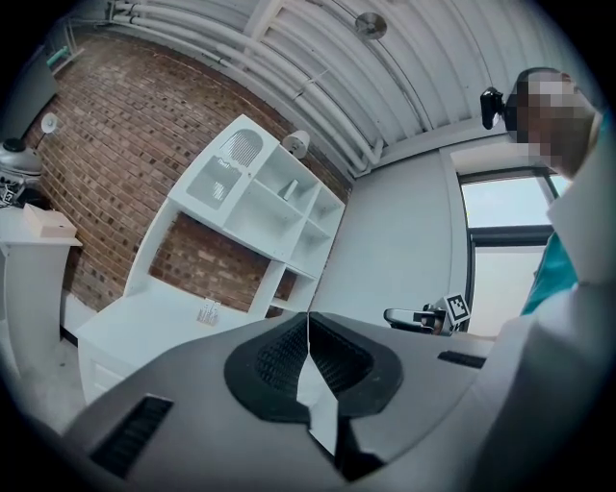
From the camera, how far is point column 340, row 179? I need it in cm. 163.6 cm.
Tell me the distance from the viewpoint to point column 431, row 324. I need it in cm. 21.6 cm.
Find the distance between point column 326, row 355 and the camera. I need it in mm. 80 mm.
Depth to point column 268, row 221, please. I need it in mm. 1041 mm.
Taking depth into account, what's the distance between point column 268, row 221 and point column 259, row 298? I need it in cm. 54.5 cm.
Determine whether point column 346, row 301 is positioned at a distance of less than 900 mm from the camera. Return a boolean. False
